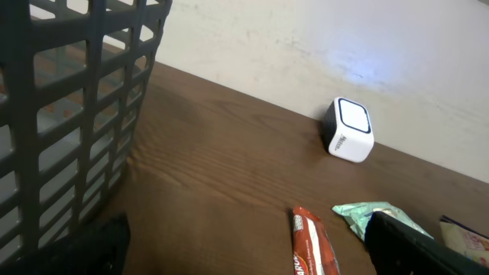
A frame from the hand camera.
the pale green packet left-right relation to gripper	Right
fingers to the pale green packet forward along the tool axis	0.205m
